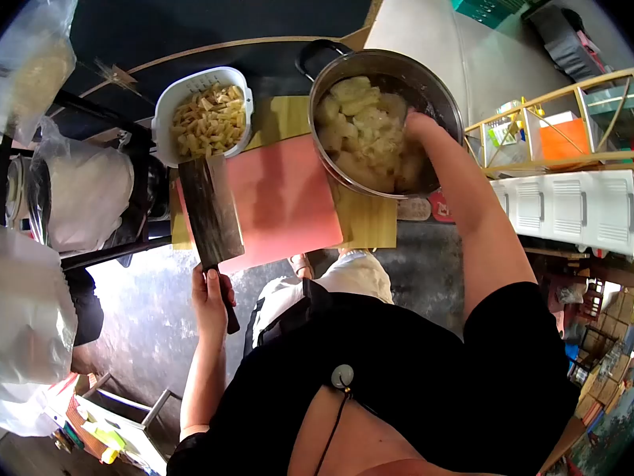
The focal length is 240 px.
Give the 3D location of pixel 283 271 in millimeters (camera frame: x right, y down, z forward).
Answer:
(-175, 177, 1274)

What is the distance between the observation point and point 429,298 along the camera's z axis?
1.294 m

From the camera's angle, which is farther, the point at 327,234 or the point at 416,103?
the point at 327,234

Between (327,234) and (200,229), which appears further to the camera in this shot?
(327,234)

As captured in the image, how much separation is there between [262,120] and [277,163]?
141 millimetres

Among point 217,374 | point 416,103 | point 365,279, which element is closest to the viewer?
point 217,374

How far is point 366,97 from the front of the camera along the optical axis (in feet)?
1.544

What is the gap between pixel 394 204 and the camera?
58.7 cm

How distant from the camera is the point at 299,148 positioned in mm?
563

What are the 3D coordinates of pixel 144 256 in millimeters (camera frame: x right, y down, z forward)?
(-1023, 102, 1180)

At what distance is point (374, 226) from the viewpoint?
59.8cm

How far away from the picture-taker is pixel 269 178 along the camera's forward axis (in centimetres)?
56.3

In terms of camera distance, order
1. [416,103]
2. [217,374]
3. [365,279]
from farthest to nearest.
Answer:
1. [365,279]
2. [416,103]
3. [217,374]

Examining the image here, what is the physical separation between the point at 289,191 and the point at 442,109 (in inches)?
16.13

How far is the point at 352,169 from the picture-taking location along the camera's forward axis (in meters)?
0.496

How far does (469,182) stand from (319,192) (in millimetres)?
352

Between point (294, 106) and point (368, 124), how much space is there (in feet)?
0.665

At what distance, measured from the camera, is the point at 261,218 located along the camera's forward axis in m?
0.568

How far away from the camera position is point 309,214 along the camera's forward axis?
1.890 ft

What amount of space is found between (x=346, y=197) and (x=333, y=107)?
0.222 metres

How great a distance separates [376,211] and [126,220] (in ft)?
2.076

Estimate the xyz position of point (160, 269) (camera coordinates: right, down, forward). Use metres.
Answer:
(-0.909, 0.176, 1.196)

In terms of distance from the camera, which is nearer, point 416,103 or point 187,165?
point 187,165
